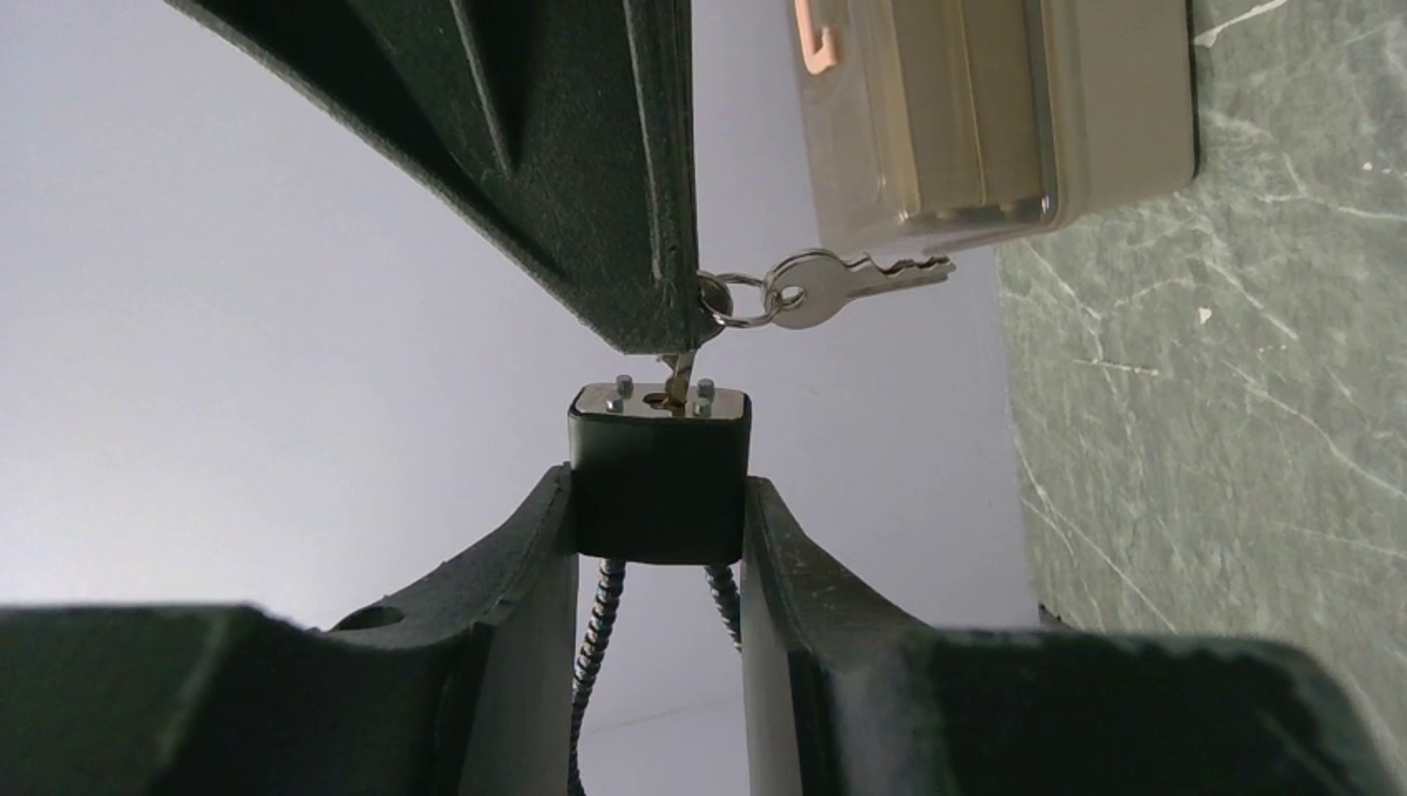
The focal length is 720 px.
- From this vantage point, how far off is the small black padlock?
a: 76 mm
b: 45 mm
c: 129 mm
- c
- How wide do my fingers need to spread to hold the small black padlock?
a: 18 mm
b: 32 mm
- b
- Tell me the distance from the viewpoint to the key located at <818, 282>.
a: 122 mm
b: 203 mm
- a
- What's the distance between the small black padlock located at <657, 451> and the key located at <818, 282>?
a: 21 mm
b: 41 mm
c: 80 mm
- b
